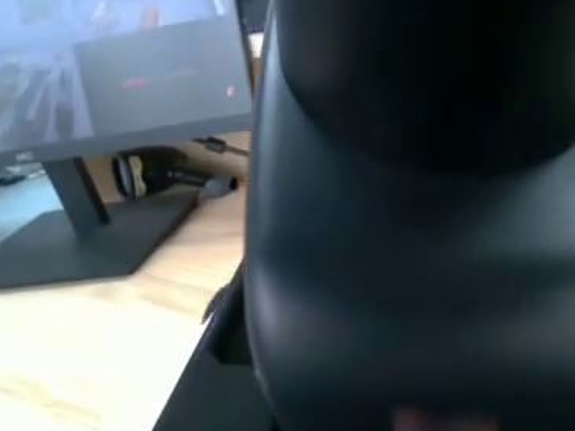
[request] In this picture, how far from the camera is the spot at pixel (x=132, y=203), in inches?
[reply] About 23.6 in.
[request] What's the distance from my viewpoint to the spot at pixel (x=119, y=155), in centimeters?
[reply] About 63.1 cm.
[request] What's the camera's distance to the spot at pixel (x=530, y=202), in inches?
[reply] About 2.0 in.
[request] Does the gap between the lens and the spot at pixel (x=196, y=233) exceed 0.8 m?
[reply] No.
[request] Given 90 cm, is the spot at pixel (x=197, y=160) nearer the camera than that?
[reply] Yes.
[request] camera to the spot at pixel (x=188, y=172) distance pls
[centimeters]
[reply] About 62.8 cm.
